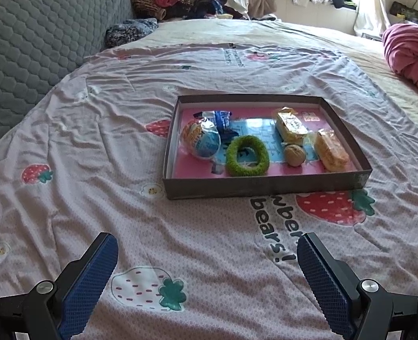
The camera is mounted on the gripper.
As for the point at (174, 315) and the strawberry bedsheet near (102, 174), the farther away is the strawberry bedsheet near (102, 174).
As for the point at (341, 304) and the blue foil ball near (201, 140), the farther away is the blue foil ball near (201, 140).
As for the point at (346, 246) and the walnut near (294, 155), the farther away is the walnut near (294, 155).
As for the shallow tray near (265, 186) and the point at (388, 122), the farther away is the point at (388, 122).
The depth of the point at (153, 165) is 37.3 cm.
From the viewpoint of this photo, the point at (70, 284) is 7.1 cm away.
